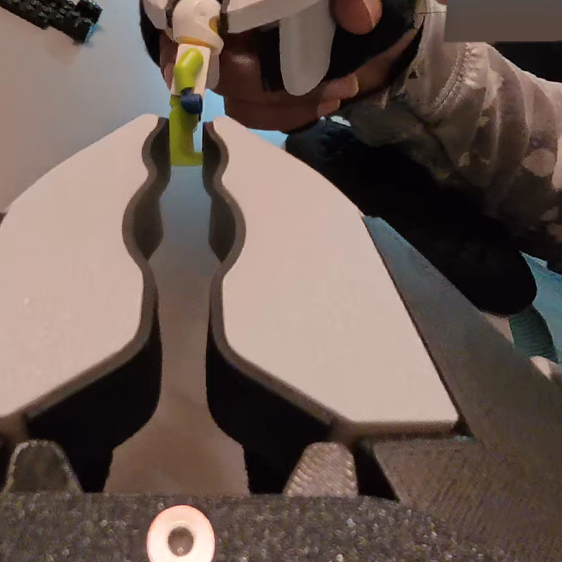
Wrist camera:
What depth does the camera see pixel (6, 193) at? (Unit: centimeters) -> About 20.7 cm
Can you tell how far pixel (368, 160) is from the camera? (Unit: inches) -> About 14.4 in
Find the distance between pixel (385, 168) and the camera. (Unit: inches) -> About 14.5 in
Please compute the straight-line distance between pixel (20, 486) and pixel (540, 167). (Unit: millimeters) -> About 356 mm
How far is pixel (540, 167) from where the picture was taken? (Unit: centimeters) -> About 35.2 cm
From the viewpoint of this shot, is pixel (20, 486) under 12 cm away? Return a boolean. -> True
